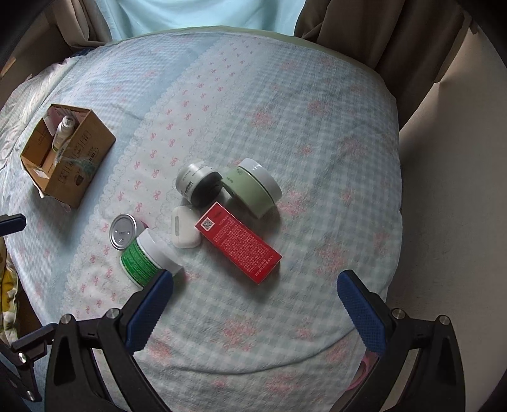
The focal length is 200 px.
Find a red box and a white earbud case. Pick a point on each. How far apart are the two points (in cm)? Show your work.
Red box: at (241, 242), depth ≈ 21.9 cm
White earbud case: at (184, 227), depth ≈ 24.7 cm
Offset across the image ≈ 8.0 cm
Depth offset = 24.7 − 21.9 = 2.8 cm
Total distance = √(offset across the image² + depth offset²) = √(8.0² + 2.8²) = 8.5 cm
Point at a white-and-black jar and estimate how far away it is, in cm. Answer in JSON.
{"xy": [198, 185], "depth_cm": 22.7}
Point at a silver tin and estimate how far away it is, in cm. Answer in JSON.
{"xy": [124, 233], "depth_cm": 22.6}
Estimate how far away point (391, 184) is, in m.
0.29
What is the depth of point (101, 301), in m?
0.22
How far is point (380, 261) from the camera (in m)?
0.25
